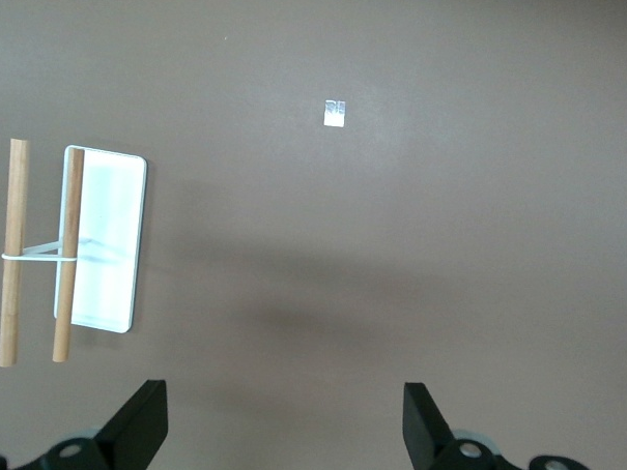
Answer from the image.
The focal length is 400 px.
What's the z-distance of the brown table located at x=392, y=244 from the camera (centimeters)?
51.0 cm

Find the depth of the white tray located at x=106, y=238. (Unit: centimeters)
52.3 cm

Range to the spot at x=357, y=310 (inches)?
20.6 in

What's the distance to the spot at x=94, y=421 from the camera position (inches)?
22.3 in

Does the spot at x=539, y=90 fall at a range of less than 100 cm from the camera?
yes

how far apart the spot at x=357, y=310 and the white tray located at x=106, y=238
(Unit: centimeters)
34.1 cm

